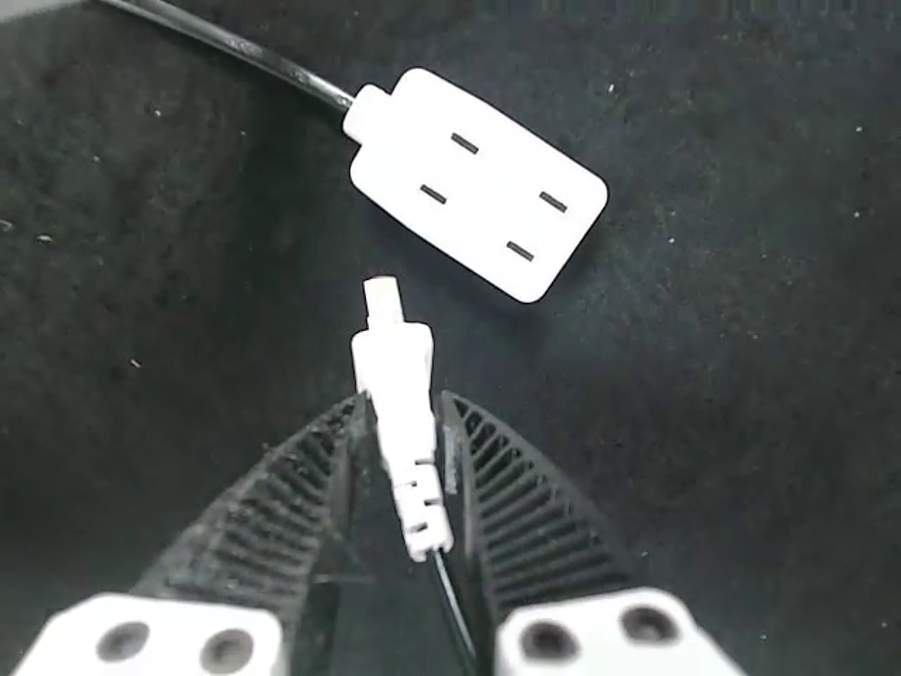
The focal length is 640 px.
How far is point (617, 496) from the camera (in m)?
0.161
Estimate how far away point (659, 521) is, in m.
0.162
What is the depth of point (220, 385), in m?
0.159
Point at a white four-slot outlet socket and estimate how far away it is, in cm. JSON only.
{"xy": [479, 183], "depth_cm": 13.0}
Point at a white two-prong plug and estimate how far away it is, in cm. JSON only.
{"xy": [397, 380], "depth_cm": 12.3}
